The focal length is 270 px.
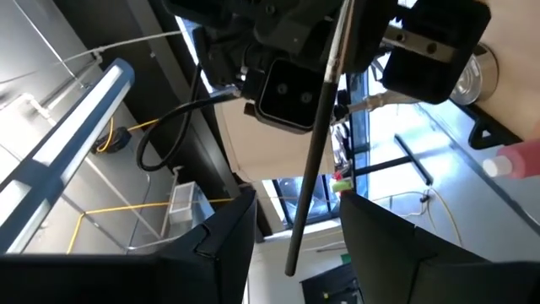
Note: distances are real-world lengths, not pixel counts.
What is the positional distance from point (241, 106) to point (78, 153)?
4.232 feet

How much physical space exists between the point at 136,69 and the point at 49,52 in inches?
32.59

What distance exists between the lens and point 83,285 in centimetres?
3.6

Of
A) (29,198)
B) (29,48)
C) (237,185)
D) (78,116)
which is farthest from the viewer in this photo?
(237,185)

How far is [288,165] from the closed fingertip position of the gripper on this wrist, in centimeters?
45.1

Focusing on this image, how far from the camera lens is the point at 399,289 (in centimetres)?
6.5

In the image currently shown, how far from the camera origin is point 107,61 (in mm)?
3114

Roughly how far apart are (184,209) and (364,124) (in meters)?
2.86

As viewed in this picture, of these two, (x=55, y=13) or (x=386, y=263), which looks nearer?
(x=386, y=263)

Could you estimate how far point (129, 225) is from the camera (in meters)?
2.90

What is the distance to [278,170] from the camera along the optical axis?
0.58m

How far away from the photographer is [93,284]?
1.42 inches

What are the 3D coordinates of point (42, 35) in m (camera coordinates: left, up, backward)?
(2.136, 1.105, -2.512)

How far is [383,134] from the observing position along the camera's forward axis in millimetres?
3724

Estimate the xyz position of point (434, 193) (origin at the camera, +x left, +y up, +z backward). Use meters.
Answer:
(-1.639, -0.392, -2.737)

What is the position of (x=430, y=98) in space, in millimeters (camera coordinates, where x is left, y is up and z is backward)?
(-102, 37, -175)

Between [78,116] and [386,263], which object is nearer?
[386,263]

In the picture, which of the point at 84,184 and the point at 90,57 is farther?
the point at 90,57

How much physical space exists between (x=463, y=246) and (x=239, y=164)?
2.72 m

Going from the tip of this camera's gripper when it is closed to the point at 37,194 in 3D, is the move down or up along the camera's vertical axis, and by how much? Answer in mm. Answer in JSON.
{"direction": "down", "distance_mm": 148}

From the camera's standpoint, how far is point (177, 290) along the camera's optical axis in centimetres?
4.0

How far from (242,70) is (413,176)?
332.0 cm

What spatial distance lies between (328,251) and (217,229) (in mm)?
5506

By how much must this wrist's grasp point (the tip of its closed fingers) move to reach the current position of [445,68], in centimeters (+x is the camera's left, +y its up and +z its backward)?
(-10.0, 7.4, -6.2)

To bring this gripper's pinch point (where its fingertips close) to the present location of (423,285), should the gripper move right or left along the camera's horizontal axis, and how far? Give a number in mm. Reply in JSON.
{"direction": "right", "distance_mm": 21}

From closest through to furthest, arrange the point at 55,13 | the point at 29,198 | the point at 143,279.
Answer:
the point at 143,279 → the point at 29,198 → the point at 55,13

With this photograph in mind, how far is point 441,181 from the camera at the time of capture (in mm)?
2568
